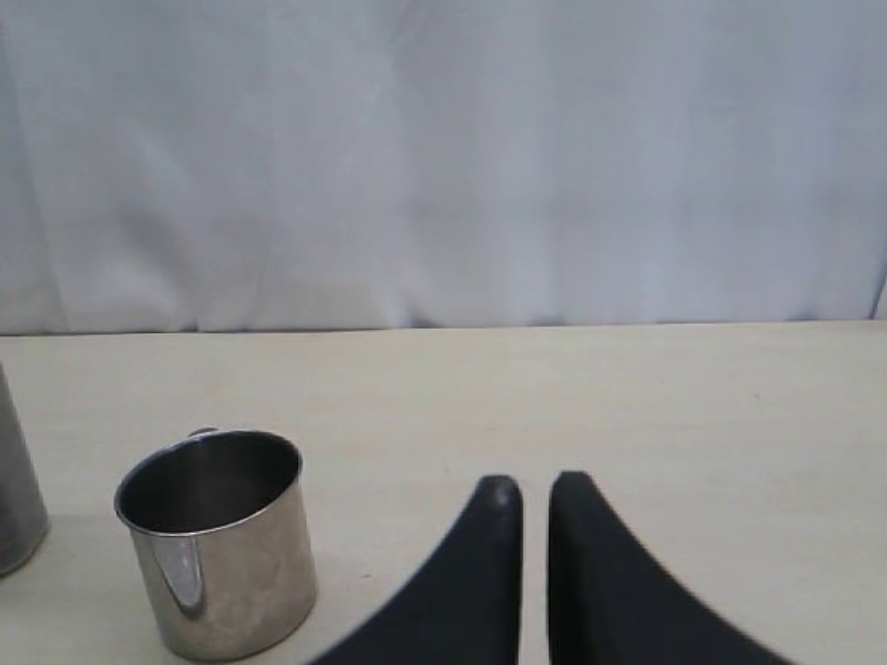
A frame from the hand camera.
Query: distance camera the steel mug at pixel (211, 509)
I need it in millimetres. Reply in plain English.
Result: The distance from the camera to the steel mug at pixel (211, 509) is 422 mm.
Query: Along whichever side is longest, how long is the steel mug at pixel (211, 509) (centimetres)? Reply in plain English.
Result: Lengthwise, the steel mug at pixel (211, 509) comes in at around 11.3 cm.
